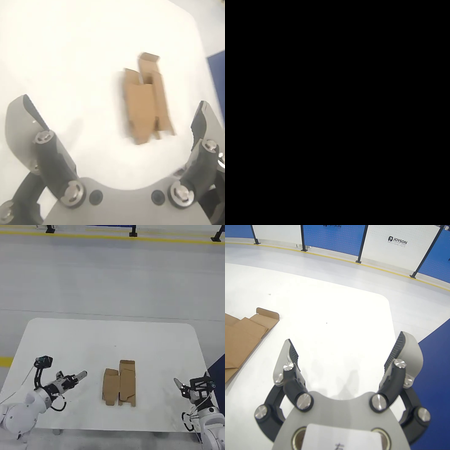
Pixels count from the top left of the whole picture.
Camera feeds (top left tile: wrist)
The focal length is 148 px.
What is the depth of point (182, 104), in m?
0.472
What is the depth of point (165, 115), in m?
0.381
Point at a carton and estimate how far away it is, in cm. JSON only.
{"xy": [146, 106], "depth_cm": 33.3}
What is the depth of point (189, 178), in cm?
6.7
